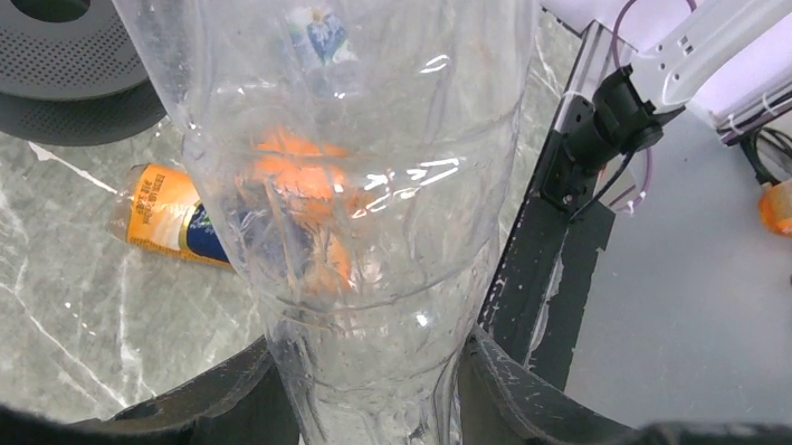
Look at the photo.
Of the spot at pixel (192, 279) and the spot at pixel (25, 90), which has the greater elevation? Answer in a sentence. The spot at pixel (25, 90) is higher.
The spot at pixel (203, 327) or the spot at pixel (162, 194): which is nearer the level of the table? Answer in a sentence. It's the spot at pixel (203, 327).
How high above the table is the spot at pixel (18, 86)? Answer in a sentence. It's 66mm up.
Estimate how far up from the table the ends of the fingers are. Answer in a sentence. The tips are 295mm up.
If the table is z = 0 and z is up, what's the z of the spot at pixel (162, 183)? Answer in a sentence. Its height is 65mm.
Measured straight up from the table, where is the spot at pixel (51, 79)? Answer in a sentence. Its height is 65mm.
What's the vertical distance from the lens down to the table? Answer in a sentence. The camera is at 433mm.
